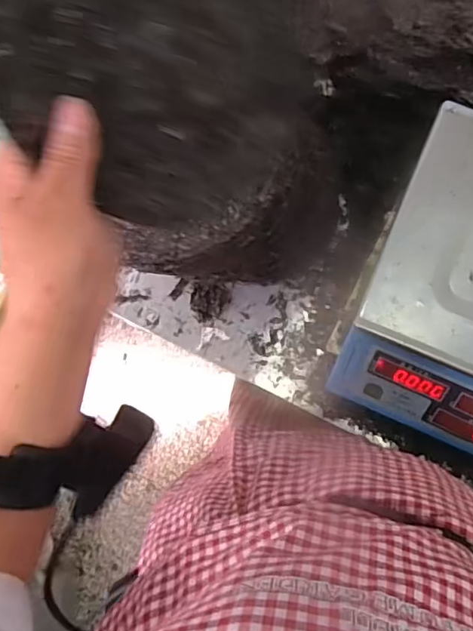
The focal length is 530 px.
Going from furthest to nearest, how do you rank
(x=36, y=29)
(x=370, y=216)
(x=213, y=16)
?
(x=370, y=216) → (x=213, y=16) → (x=36, y=29)

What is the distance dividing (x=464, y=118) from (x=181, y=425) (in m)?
1.102

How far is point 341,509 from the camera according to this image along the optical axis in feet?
1.052

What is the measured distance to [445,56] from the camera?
0.497 metres

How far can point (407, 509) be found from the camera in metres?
0.357

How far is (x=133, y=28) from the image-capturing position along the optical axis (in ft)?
0.863

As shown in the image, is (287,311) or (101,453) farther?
(287,311)

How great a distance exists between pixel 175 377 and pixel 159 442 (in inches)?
6.61

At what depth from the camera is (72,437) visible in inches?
12.51

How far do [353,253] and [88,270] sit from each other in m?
0.441

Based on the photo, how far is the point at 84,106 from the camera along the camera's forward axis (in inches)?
10.44

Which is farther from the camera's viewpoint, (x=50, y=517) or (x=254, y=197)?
(x=254, y=197)

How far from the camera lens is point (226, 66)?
302mm

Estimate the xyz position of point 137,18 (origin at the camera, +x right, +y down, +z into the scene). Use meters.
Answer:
(-0.046, -0.145, 0.263)

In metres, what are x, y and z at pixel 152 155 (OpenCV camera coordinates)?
(-0.044, -0.089, 0.298)

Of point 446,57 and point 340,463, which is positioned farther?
point 446,57

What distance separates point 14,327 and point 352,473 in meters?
0.251

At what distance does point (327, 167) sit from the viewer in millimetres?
566

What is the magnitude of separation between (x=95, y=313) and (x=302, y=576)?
0.168m

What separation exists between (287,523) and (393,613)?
0.080 m

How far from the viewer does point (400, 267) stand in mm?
462

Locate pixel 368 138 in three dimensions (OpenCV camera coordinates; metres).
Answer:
(0.167, -0.223, 0.643)

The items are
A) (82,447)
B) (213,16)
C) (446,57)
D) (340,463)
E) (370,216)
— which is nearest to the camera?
(213,16)
